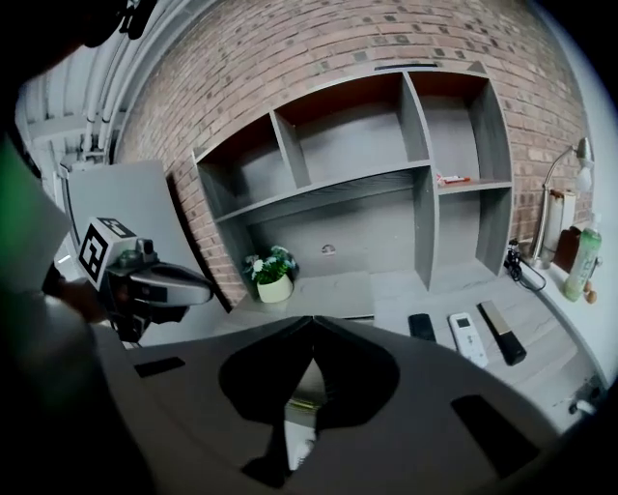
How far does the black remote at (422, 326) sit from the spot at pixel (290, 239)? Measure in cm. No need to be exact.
49 cm.

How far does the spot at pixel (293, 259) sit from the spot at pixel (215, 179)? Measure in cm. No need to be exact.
42 cm.

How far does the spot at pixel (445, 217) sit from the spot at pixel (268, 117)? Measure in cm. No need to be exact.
59 cm.

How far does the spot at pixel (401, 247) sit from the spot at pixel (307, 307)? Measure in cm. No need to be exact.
36 cm.

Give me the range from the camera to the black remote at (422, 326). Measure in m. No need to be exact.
0.25 m.

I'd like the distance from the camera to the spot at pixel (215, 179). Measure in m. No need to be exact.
0.44 m.

